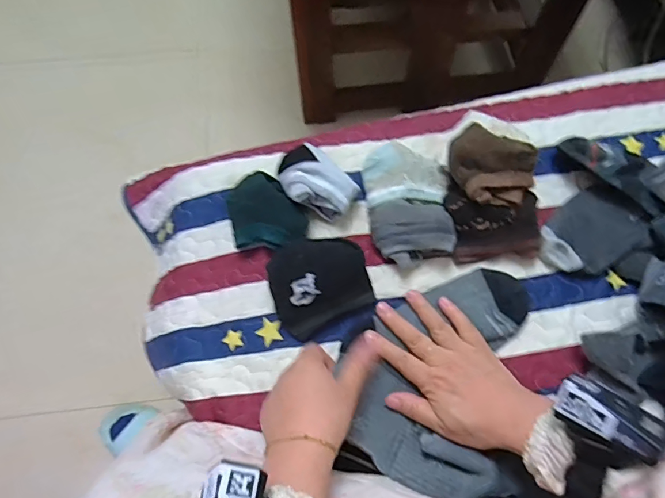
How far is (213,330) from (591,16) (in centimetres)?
116.9

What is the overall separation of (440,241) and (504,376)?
139 mm

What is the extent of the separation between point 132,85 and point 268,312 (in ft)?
3.058

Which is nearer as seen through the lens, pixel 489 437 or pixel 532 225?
pixel 489 437

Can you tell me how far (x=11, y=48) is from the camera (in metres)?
1.182

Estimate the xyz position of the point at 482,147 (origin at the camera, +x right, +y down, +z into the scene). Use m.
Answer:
(0.141, -0.096, 0.419)

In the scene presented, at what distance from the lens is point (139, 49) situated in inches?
46.97

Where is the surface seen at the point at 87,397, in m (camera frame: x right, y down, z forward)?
(-0.452, 0.275, 0.859)

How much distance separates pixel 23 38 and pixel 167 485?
4.298ft

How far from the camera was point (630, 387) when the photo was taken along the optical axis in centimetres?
39.5

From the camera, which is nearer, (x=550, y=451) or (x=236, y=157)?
(x=550, y=451)

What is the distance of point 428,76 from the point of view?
3.247 feet

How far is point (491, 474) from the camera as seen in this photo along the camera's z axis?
1.265ft

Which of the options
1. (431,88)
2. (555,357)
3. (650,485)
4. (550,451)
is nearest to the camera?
(650,485)

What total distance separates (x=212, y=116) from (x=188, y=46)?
0.240 metres

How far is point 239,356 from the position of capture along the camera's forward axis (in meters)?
0.456

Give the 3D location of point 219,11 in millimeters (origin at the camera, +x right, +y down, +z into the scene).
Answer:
(-299, -633, 1215)

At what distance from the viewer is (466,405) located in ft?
1.283

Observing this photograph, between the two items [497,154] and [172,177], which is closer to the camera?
[497,154]

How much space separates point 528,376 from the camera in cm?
42.8

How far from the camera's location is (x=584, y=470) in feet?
1.048

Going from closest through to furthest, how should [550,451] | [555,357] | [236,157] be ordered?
1. [550,451]
2. [555,357]
3. [236,157]

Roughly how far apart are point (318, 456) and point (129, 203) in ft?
1.320
